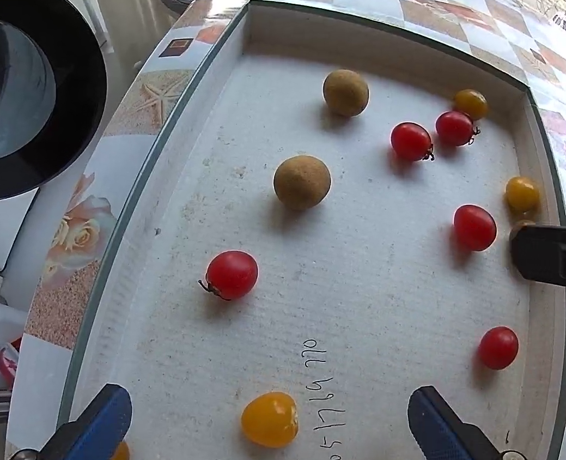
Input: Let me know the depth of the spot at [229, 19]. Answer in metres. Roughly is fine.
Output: 0.24 m.
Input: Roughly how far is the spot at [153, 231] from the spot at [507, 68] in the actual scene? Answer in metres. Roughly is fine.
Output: 0.34 m.
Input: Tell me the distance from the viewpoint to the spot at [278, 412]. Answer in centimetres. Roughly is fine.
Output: 11 cm.
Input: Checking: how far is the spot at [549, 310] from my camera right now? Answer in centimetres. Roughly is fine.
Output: 13 cm.
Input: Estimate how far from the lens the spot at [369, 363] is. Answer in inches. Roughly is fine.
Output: 5 in.
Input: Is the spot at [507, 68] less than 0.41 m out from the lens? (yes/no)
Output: Yes.
